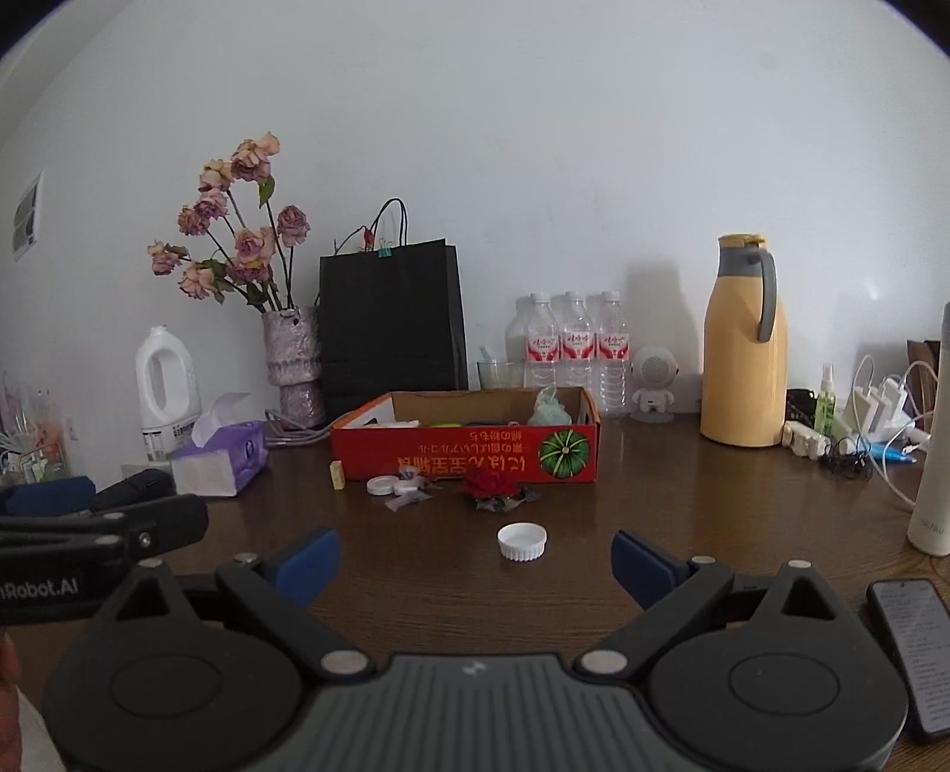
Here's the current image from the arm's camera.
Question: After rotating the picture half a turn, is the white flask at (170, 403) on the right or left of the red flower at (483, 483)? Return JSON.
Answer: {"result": "right"}

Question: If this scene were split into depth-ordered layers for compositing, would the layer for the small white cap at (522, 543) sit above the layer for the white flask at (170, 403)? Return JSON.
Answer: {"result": "yes"}

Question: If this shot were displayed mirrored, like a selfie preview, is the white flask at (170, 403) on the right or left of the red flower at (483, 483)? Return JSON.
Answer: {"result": "right"}

